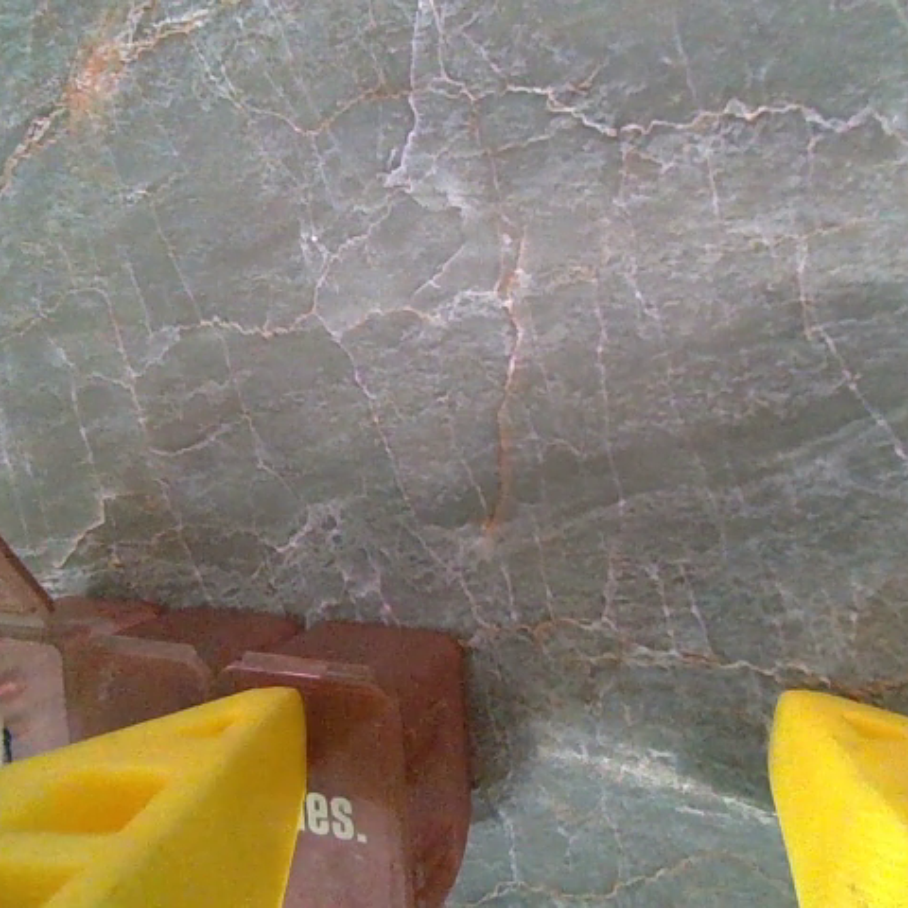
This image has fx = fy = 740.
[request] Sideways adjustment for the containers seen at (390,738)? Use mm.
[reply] With respect to the gripper tips, the lateral displacement of the containers seen at (390,738) is 19 millimetres to the left.
